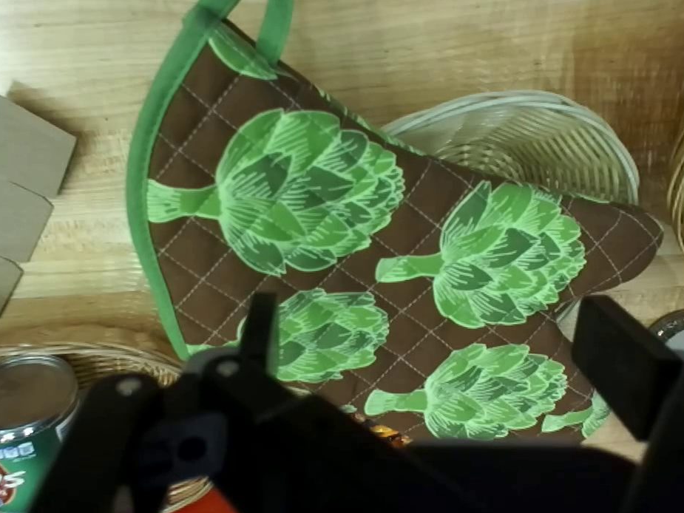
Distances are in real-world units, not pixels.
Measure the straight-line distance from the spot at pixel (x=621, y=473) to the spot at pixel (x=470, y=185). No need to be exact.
7 inches.

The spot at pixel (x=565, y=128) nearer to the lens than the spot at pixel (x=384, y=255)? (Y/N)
N.

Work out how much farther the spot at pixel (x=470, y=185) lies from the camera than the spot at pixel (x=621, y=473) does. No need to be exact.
6 inches.

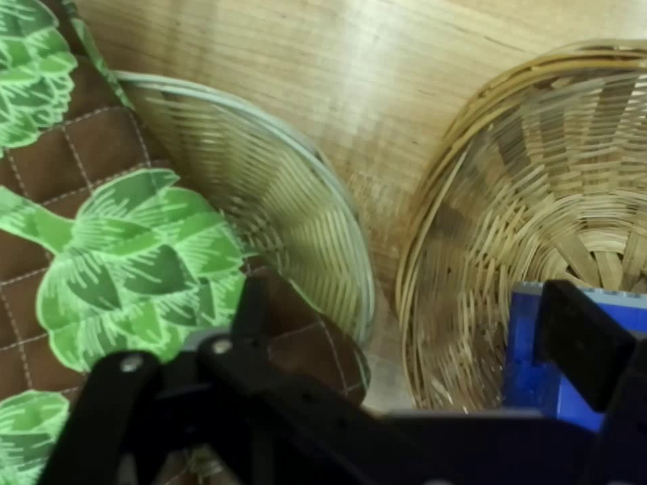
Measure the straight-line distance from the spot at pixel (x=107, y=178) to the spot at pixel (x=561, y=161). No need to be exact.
7 inches.

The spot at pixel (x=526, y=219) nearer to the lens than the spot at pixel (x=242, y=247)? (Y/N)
N.

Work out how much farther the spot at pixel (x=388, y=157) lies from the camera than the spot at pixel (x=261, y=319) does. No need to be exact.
4 inches.

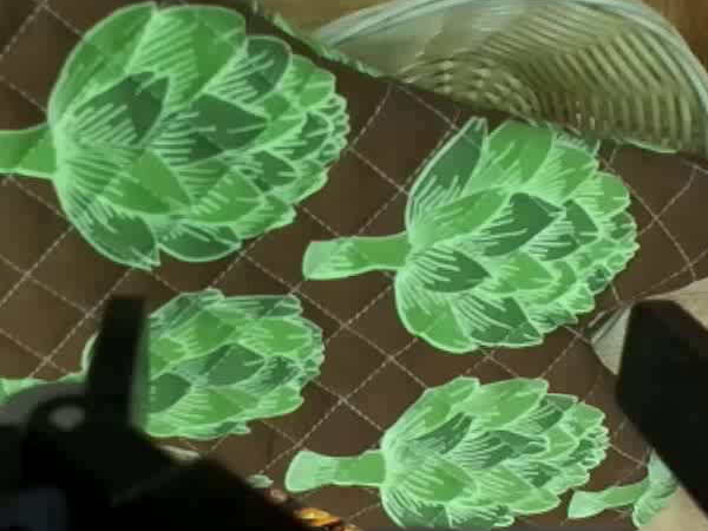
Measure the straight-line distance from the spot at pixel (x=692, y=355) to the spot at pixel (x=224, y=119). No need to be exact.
5 inches.

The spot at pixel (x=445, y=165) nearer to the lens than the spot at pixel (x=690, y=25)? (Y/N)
Y.

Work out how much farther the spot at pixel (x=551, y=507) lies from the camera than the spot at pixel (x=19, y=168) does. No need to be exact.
4 inches.

